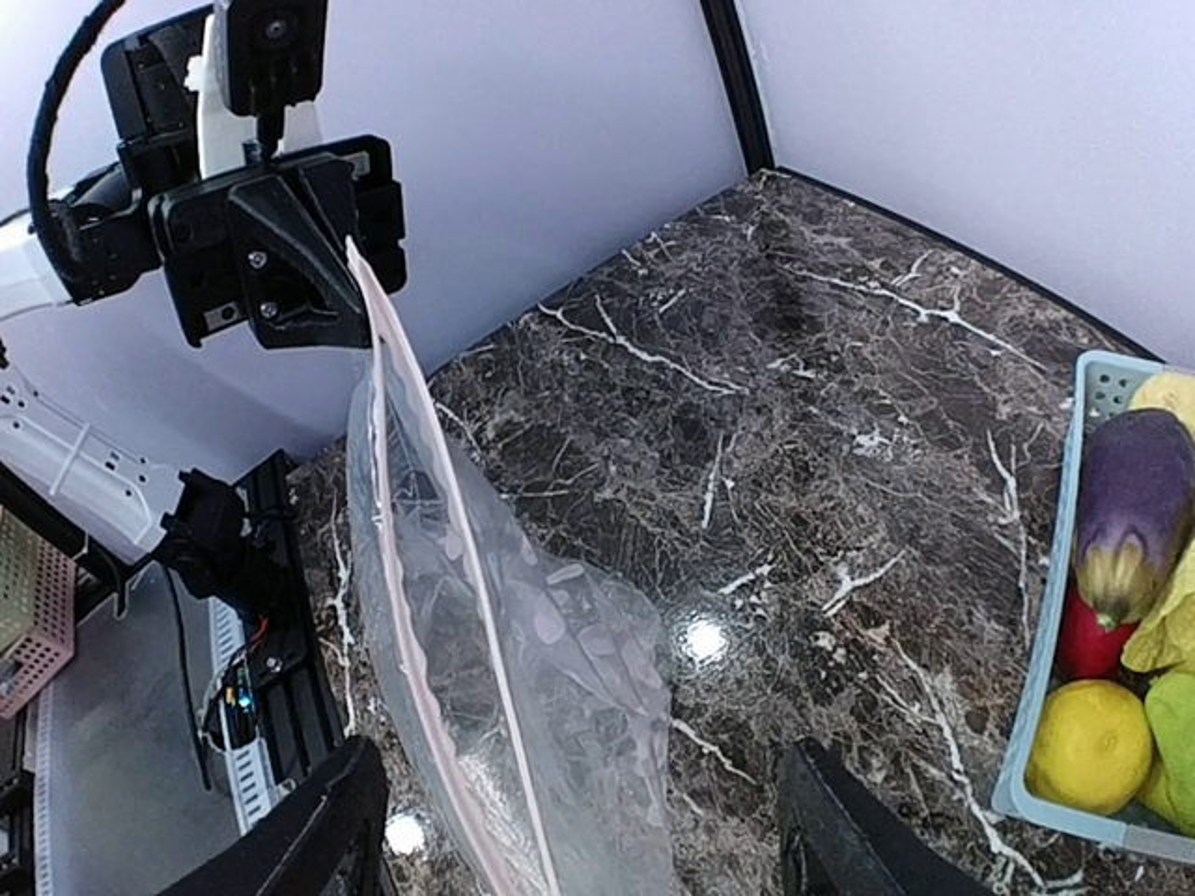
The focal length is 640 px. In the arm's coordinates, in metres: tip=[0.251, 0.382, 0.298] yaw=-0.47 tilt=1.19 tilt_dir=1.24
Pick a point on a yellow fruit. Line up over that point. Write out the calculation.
Yellow fruit: at (1093, 745)
Going straight down, the gripper lands at: (753, 863)
Offset right in the image ≈ 0.177 m
Offset up in the image ≈ 0.011 m
Image right, in the arm's axes = (cos(yaw), sin(yaw)) = (cos(-0.47), sin(-0.47)) = (0.892, -0.453)
Image up, in the arm's axes = (-sin(yaw), cos(yaw)) = (0.453, 0.892)
Move = offset right × image right + offset up × image up = 0.177 × (0.892, -0.453) + 0.011 × (0.453, 0.892) = (0.163, -0.070) m
Goal = tip + move = (0.251, 0.382) + (0.163, -0.070) = (0.414, 0.312) m
Distance to move = √(0.163² + (-0.070)²) = 0.177 m
Lined up before the move (within 0.02 m)? 0.177 ≥ 0.02, so no
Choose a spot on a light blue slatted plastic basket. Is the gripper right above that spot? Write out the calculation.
Light blue slatted plastic basket: at (1110, 378)
Going straight down, the gripper lands at: (753, 863)
Offset right in the image ≈ 0.293 m
Offset up in the image ≈ 0.221 m
Image right, in the arm's axes = (cos(yaw), sin(yaw)) = (cos(-0.47), sin(-0.47)) = (0.892, -0.453)
Image up, in the arm's axes = (-sin(yaw), cos(yaw)) = (0.453, 0.892)
Move = offset right × image right + offset up × image up = 0.293 × (0.892, -0.453) + 0.221 × (0.453, 0.892) = (0.361, 0.064) m
Goal = tip + move = (0.251, 0.382) + (0.361, 0.064) = (0.612, 0.446) m
Distance to move = √(0.361² + 0.064²) = 0.367 m
Lined up (within 0.02 m)? 0.367 ≥ 0.02, so no
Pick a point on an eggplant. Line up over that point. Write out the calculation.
Eggplant: at (1134, 514)
Going straight down, the gripper lands at: (753, 863)
Offset right in the image ≈ 0.206 m
Offset up in the image ≈ 0.091 m
Image right, in the arm's axes = (cos(yaw), sin(yaw)) = (cos(-0.47), sin(-0.47)) = (0.892, -0.453)
Image up, in the arm's axes = (-sin(yaw), cos(yaw)) = (0.453, 0.892)
Move = offset right × image right + offset up × image up = 0.206 × (0.892, -0.453) + 0.091 × (0.453, 0.892) = (0.225, -0.012) m
Goal = tip + move = (0.251, 0.382) + (0.225, -0.012) = (0.476, 0.370) m
Distance to move = √(0.225² + (-0.012)²) = 0.225 m
Lined up before the move (within 0.02 m)? 0.225 ≥ 0.02, so no
